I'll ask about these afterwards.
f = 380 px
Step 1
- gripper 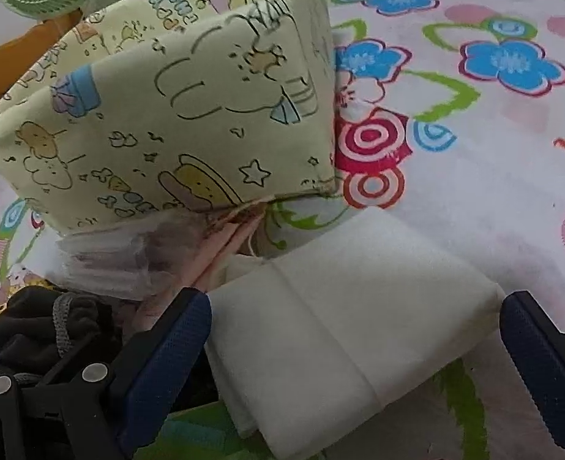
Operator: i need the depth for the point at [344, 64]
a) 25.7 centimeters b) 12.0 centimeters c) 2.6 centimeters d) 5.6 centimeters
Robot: a
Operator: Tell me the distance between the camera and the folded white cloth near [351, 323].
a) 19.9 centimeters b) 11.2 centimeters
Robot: b
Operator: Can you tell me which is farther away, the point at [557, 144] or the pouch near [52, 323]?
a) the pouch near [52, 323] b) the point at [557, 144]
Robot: b
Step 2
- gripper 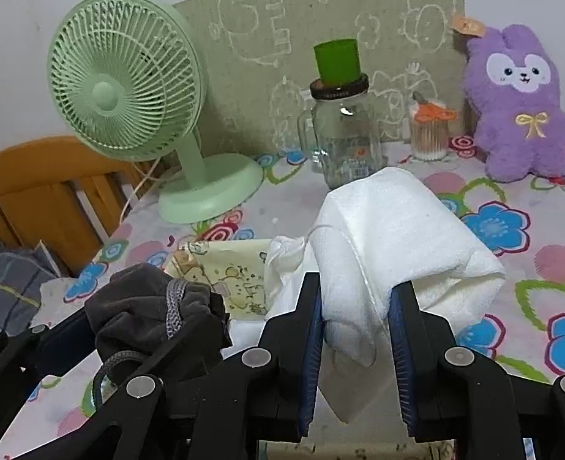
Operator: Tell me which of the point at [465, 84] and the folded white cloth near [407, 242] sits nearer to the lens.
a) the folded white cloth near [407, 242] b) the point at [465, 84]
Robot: a
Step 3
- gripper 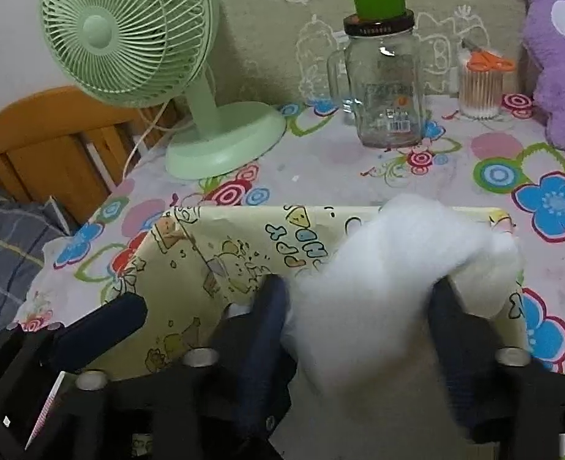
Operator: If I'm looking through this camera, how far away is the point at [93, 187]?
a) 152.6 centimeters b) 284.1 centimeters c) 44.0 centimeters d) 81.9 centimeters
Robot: d
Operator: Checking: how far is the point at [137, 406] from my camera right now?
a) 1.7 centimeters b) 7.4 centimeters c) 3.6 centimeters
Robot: b
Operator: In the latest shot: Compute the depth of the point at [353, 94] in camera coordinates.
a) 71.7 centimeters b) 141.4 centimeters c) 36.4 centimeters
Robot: c
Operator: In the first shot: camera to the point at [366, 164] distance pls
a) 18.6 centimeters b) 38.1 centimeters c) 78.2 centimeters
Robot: a
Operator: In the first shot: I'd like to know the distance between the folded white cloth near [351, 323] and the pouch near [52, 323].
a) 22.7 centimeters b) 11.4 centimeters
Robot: b
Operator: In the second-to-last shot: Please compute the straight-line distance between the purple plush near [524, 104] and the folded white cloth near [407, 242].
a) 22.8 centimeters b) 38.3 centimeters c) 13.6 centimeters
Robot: b
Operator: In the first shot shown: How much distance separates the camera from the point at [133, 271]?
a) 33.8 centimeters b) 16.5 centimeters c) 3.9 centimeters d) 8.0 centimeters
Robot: b
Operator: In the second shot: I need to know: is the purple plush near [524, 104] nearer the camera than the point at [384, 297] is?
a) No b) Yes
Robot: a
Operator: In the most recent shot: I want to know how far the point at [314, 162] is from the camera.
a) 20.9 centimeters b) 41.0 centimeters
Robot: b
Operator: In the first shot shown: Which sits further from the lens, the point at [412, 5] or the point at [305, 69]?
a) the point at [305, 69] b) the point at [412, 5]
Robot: b
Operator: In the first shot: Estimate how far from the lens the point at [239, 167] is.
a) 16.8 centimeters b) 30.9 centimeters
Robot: a
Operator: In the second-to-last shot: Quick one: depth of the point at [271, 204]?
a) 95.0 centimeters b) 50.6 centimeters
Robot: b
